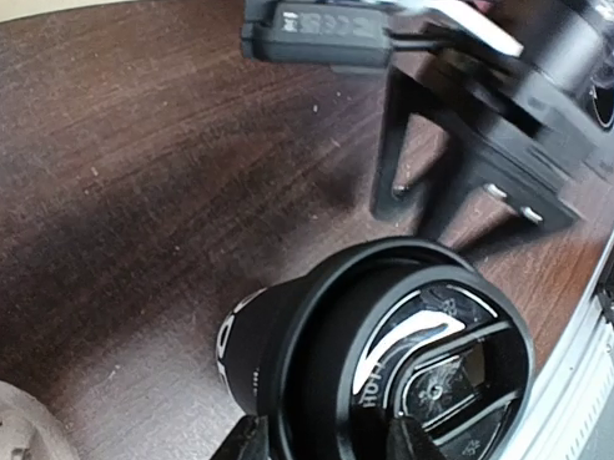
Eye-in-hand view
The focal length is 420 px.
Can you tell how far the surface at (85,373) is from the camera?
16.8cm
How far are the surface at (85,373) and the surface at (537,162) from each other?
20.3cm
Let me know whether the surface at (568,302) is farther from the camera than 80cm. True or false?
false
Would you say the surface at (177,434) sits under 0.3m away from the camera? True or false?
true
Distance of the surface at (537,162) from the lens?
12.2cm
